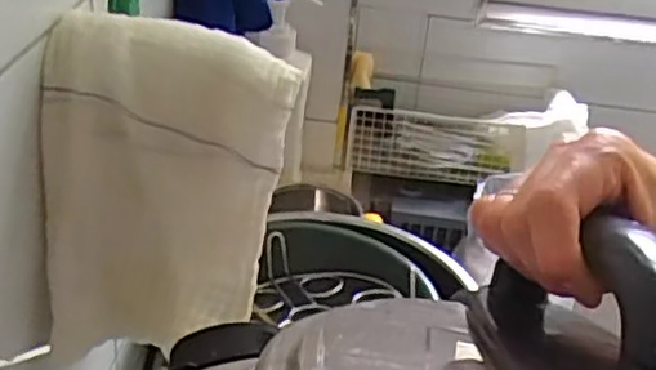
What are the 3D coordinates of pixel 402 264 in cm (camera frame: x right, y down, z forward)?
(7.2, 7.7, 78.4)

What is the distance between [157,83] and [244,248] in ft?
0.370

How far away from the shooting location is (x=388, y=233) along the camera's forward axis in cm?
82.6

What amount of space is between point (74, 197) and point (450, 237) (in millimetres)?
654

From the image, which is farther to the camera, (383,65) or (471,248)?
(383,65)

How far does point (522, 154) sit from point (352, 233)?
0.311 metres

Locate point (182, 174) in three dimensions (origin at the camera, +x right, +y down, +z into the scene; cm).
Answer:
(-8.2, -0.6, 45.6)

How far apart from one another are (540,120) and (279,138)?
624 millimetres

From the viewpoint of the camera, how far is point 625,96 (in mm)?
1132

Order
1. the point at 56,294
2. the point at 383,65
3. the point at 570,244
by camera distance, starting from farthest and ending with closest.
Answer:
1. the point at 383,65
2. the point at 56,294
3. the point at 570,244

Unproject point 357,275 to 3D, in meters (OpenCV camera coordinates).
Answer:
(0.029, 0.087, 0.791)

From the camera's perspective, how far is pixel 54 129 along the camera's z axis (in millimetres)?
443

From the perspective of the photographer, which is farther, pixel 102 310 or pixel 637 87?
pixel 637 87

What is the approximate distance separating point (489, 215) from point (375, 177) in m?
0.731

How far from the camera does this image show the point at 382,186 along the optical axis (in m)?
1.072

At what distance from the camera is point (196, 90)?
43.6 cm

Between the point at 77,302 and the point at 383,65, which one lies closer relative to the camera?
the point at 77,302

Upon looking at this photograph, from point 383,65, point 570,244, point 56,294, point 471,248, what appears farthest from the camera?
point 383,65

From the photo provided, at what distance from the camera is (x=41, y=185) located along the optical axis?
452 mm

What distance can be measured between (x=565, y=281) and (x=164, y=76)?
0.238 metres

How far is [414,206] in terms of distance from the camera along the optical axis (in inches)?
41.80

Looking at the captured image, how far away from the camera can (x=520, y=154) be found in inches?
40.29

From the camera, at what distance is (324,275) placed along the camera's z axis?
799 mm
